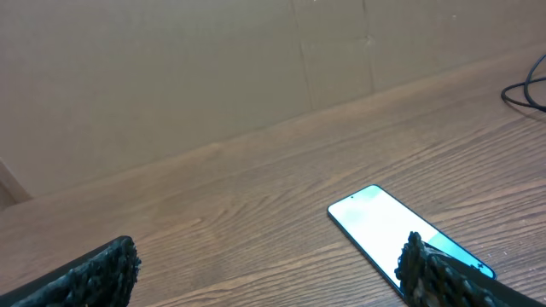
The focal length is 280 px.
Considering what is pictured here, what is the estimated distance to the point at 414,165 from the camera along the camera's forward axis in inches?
15.08

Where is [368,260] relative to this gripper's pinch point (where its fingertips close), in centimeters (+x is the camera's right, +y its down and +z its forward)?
(9.6, 7.3, 18.1)

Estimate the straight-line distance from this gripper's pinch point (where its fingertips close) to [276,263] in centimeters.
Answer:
22.5

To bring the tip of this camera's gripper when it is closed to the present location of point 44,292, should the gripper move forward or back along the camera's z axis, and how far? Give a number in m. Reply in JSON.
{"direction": "back", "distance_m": 0.035}

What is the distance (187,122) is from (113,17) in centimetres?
23.1

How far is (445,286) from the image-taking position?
75mm

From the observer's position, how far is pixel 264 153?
1.732 ft

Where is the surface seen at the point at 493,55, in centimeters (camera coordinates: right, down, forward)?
(51.4, -23.0, 64.1)

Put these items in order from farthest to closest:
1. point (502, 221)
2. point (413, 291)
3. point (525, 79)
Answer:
point (525, 79) → point (502, 221) → point (413, 291)

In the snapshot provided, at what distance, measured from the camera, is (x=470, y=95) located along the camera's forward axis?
0.510 metres

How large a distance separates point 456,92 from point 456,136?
17.1cm

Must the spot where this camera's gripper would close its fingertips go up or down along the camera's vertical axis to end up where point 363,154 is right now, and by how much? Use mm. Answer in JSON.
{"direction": "up", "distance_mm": 33}

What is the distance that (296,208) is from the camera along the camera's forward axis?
372 mm

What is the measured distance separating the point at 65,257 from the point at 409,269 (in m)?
0.493

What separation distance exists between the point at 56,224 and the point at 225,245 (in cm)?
37.1

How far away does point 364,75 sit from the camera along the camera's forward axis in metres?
0.619

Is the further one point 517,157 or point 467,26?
point 467,26

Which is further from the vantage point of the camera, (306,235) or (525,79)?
(525,79)

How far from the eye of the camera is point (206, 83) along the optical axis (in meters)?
0.573

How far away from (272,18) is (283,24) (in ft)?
0.081

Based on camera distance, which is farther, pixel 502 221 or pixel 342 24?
pixel 342 24

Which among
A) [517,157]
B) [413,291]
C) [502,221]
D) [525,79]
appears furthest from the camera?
[525,79]

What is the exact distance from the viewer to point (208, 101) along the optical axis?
58.9 centimetres

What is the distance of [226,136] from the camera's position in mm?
629

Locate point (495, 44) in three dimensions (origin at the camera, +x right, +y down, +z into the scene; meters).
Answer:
(0.514, -0.254, 0.635)

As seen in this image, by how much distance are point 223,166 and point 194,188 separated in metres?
0.071

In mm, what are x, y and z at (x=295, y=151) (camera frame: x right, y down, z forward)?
(39, -5, 501)
